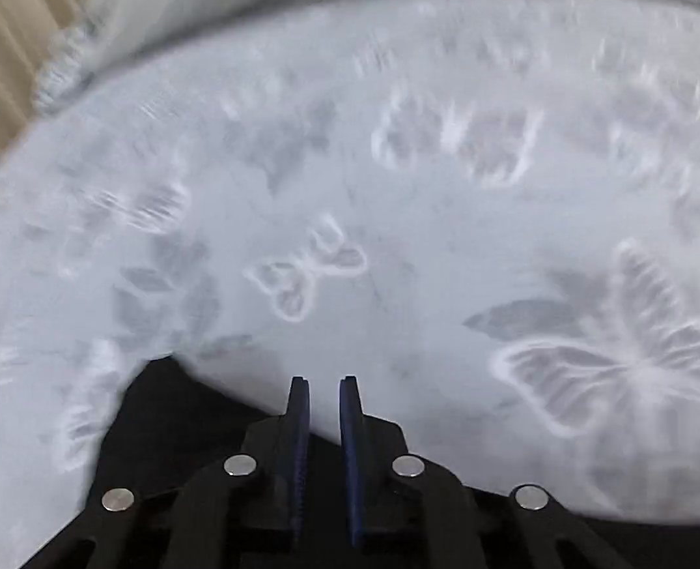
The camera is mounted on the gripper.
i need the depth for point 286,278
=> 24.5 cm.
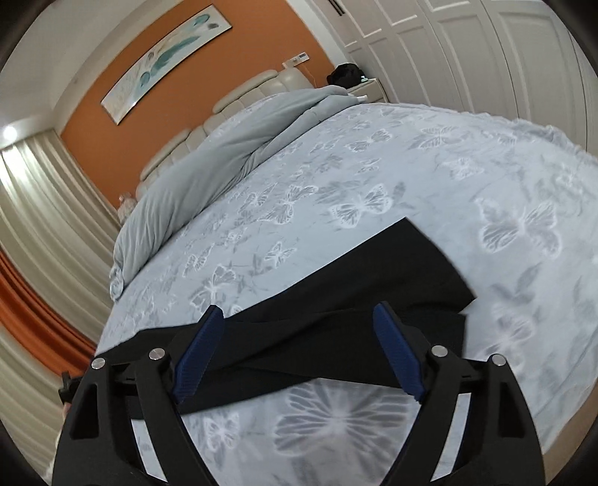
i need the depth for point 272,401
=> 22.1 cm.
